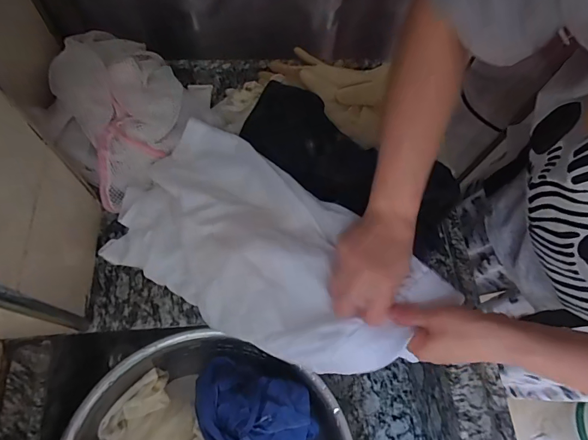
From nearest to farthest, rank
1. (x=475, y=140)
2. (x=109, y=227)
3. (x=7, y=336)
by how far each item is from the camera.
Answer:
(x=7, y=336) < (x=109, y=227) < (x=475, y=140)

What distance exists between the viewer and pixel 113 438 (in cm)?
50.2

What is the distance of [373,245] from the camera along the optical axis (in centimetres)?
42.4

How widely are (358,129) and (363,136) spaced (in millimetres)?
14

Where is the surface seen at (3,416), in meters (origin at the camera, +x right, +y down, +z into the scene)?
(-0.312, 0.211, 0.410)

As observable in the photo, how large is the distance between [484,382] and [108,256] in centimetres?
47.5

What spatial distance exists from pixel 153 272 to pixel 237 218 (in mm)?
118

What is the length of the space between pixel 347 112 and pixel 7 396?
1.805ft

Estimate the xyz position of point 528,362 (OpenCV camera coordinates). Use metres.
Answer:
(0.209, 0.128, 0.340)

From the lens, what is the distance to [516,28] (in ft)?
1.030

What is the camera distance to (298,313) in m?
0.432

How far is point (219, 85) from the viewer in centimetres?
59.2

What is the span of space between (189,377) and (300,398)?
0.549 feet

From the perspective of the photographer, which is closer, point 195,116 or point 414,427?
point 195,116

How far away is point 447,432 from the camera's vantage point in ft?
1.635

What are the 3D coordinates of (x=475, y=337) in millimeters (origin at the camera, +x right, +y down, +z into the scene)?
(175, 113, 366)

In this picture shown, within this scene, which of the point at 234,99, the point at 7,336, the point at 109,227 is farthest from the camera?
the point at 234,99

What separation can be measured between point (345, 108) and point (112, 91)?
0.322 m

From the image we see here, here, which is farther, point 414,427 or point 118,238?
point 414,427

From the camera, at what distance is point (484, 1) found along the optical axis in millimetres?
307

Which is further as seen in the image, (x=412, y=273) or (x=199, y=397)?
(x=199, y=397)

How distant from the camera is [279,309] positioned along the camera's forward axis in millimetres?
428

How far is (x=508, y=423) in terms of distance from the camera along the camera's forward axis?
43.2cm
